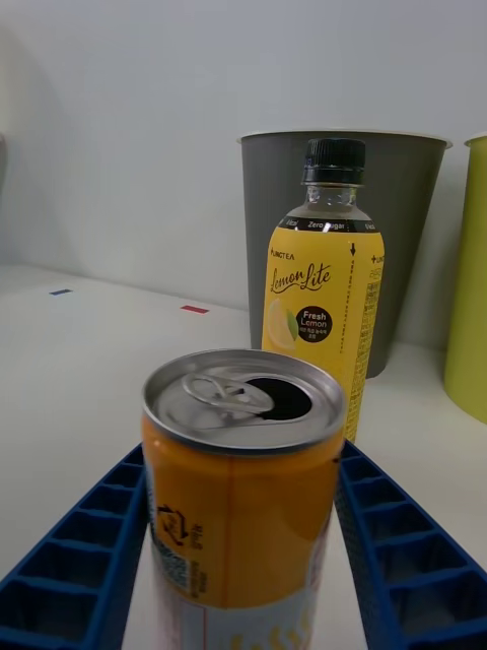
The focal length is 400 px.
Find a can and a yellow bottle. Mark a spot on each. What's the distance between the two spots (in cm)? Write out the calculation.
Can: at (242, 474), depth ≈ 8.1 cm
Yellow bottle: at (324, 271), depth ≈ 19.7 cm
Gap across the image ≈ 7.0 cm
Depth gap = 19.7 − 8.1 = 11.6 cm
Straight-line distance = √(gap across the image² + depth gap²) = √(7.0² + 11.6²) = 13.5 cm
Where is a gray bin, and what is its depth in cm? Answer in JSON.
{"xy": [400, 181], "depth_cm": 32.5}
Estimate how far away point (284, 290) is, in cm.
21.0
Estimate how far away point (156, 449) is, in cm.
9.0
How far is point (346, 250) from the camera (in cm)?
19.4
